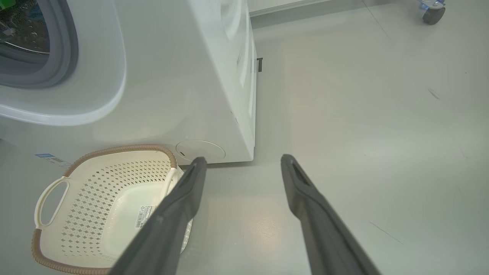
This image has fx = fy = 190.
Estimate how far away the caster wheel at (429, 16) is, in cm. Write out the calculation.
Real size ≈ 5.8 cm
Edges: (423, 17), (442, 15)
Size in the image = sqrt((442 - 423)^2 + (17 - 15)^2) = 19 px
Distance = focal length * real size / size in the image = 190 * 5.8 / 19 = 58.0 cm
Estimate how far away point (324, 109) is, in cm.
50.7
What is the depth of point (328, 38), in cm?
67.9
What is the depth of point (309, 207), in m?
0.07
